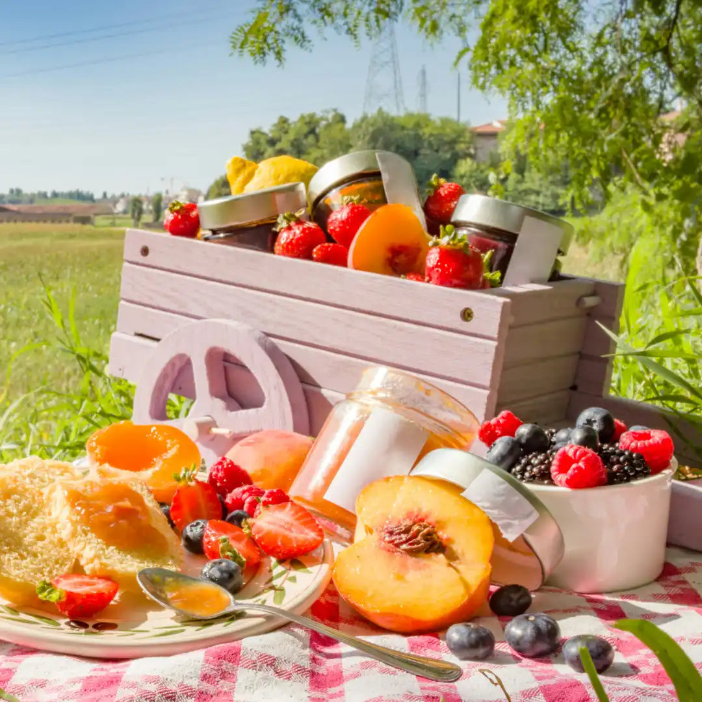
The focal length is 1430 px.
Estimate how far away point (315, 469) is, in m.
0.665
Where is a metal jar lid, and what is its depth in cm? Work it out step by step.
Pixel: (507, 511)
Edges: (444, 448), (552, 571)
Apparent span = √((552 − 444)² + (571 − 448)²) = 164 px
Physical span ≈ 6.8 cm
Depth = focal length × physical span ÷ apparent span = 1430 × 6.8 ÷ 164 = 59.3 cm
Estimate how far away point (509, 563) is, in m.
0.615
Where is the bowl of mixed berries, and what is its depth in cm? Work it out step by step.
Pixel: (594, 493)
Edges: (508, 411), (660, 572)
Apparent span = √((660 − 508)² + (572 − 411)²) = 221 px
Physical span ≈ 9.7 cm
Depth = focal length × physical span ÷ apparent span = 1430 × 9.7 ÷ 221 = 62.8 cm
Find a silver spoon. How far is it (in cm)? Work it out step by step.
Pixel: (233, 604)
Edges: (137, 576), (459, 675)
Apparent span = √((459 − 137)² + (675 − 576)²) = 337 px
Physical span ≈ 12.8 cm
Depth = focal length × physical span ÷ apparent span = 1430 × 12.8 ÷ 337 = 54.3 cm
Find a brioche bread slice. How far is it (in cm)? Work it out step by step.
Pixel: (114, 527)
Edges: (54, 486), (175, 569)
Apparent span = √((175 − 54)² + (569 − 486)²) = 147 px
Physical span ≈ 6.1 cm
Depth = focal length × physical span ÷ apparent span = 1430 × 6.1 ÷ 147 = 59.3 cm
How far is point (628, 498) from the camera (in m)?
0.617
